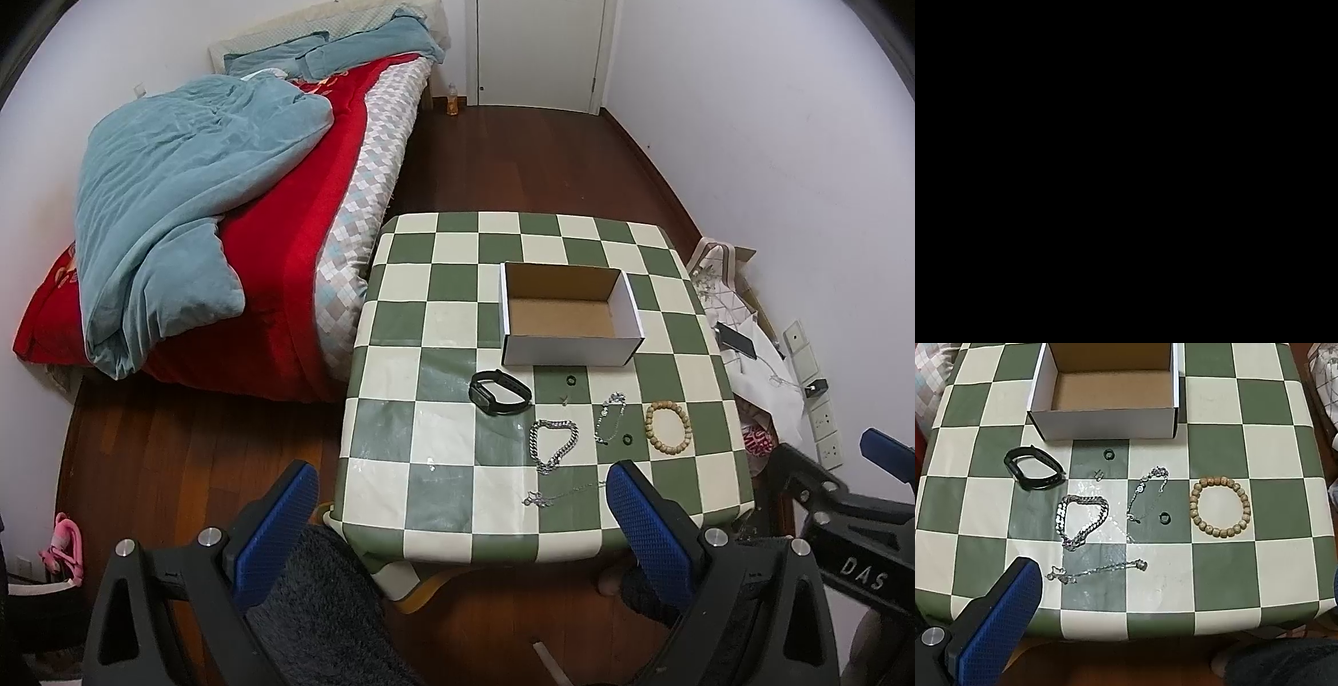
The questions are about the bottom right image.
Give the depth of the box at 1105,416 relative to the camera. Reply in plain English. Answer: It's 39.5 centimeters away.
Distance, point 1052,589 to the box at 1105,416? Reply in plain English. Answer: I'd say 21.0 centimeters.
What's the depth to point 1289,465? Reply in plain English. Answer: The camera is 41.5 centimeters from point 1289,465.
